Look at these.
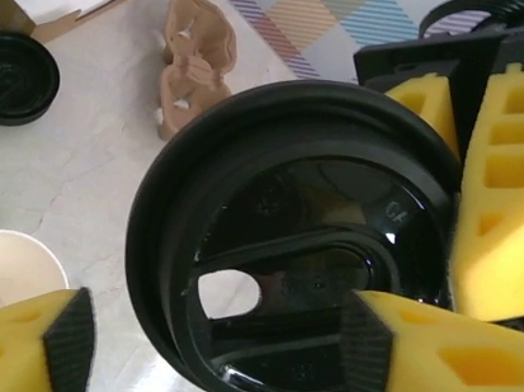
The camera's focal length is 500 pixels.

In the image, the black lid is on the left.
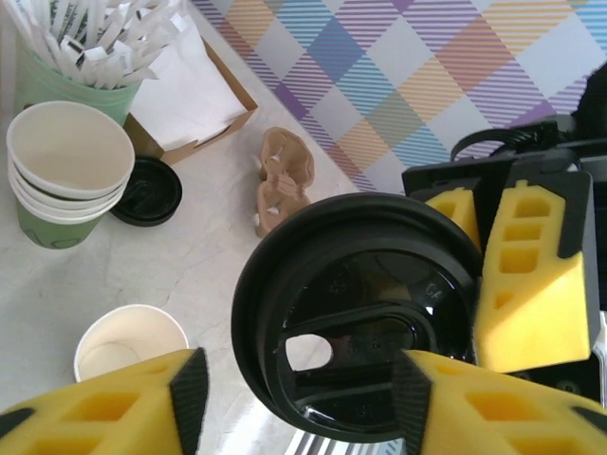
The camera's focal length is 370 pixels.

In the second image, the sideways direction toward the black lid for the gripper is left.
